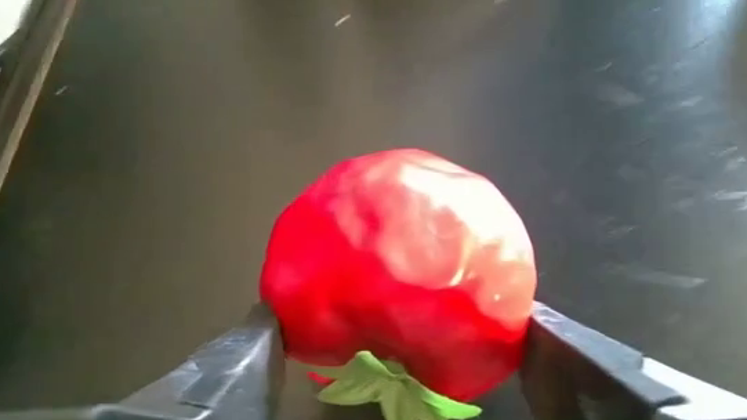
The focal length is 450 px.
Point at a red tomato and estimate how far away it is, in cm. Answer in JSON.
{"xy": [401, 278], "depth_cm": 8.3}
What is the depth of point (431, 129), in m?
0.180
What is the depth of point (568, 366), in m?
0.080
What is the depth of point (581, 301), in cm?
15.2
